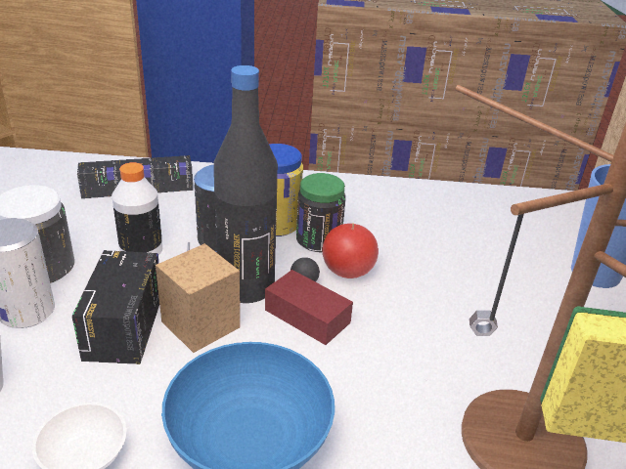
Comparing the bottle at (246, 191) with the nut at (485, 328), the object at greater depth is the bottle.
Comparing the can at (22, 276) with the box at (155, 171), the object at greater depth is the box.
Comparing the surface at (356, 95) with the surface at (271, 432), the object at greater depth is the surface at (356, 95).
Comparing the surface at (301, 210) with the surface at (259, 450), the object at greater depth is the surface at (301, 210).
